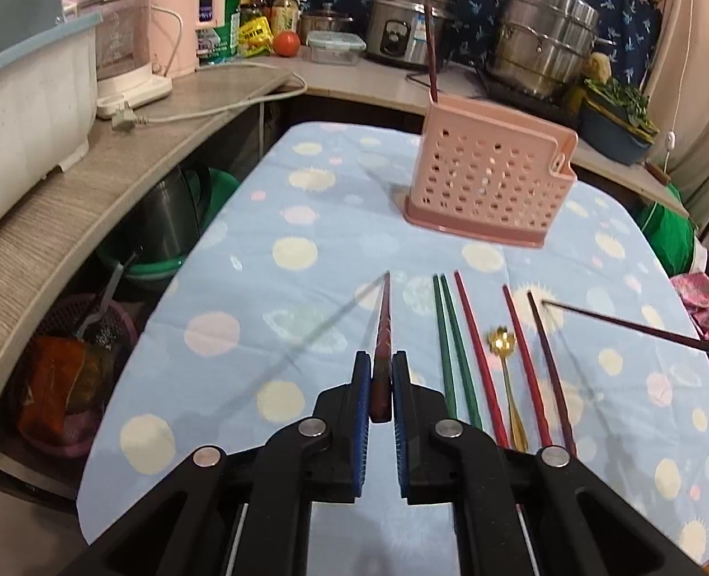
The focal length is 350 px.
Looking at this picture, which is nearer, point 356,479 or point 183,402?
point 356,479

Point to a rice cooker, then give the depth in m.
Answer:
[408,22], 0.683 m

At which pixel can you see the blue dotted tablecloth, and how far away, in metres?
(324,221), 0.378 metres

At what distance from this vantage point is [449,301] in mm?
316

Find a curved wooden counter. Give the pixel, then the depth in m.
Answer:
(100,176), 0.288 m

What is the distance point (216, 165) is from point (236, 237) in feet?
1.59

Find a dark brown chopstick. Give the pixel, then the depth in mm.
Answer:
(550, 365), 274 mm

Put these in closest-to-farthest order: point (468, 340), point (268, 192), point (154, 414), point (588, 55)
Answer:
point (154, 414) → point (468, 340) → point (268, 192) → point (588, 55)

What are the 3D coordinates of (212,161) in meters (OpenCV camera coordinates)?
(-0.334, -0.287, 0.714)

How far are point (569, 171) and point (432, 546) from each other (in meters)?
0.40

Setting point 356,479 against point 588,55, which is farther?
point 588,55

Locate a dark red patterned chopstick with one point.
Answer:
(384, 321)

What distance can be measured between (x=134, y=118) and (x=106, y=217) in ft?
0.63

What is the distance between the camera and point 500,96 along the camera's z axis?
715 mm

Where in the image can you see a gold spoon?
(502, 342)

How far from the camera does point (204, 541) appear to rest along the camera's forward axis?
0.04 m

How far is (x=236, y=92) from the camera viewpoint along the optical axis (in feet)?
1.53

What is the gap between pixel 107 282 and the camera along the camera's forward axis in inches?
17.30

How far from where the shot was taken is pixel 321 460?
0.07 metres

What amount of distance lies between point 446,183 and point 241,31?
0.86 m

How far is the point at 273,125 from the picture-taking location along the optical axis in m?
0.76

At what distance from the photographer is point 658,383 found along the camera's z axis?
0.26 meters

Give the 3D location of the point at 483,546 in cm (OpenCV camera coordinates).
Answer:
(2.0, 4.2, 4.1)
